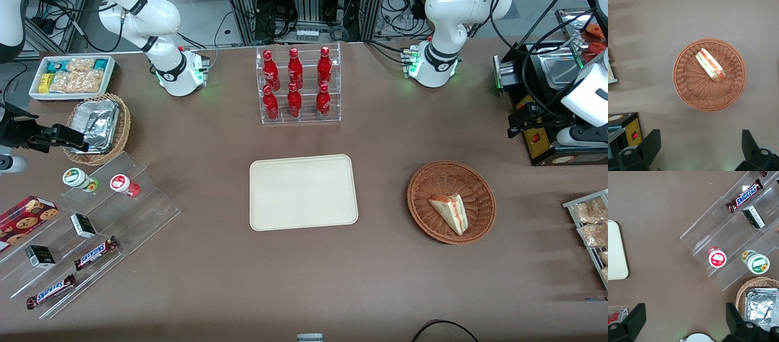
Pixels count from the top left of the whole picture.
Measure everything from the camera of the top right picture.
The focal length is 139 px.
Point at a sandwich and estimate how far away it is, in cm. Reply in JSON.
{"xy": [710, 65], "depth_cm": 48.5}
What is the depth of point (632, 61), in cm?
58.4
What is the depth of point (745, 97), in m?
0.618
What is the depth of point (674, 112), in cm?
62.6
